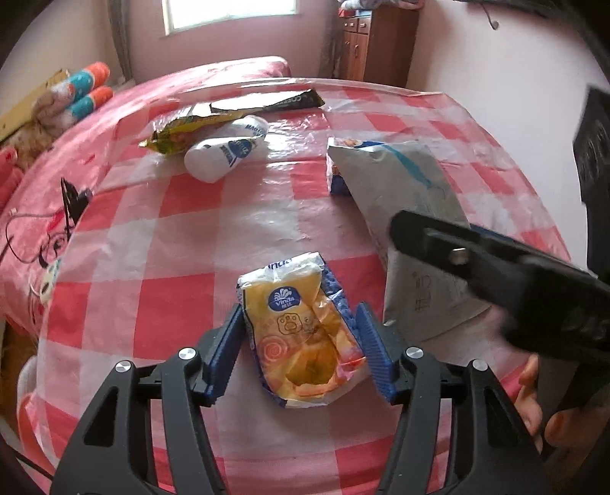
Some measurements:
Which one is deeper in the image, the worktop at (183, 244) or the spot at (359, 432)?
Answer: the worktop at (183, 244)
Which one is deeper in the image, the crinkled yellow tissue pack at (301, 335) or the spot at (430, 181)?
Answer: the spot at (430, 181)
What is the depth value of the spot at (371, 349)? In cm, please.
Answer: 8.6 cm
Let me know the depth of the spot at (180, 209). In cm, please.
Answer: 17.0 cm
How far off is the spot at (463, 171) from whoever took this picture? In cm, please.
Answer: 21.3 cm
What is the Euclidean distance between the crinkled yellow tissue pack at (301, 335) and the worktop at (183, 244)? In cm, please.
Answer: 10.6 cm
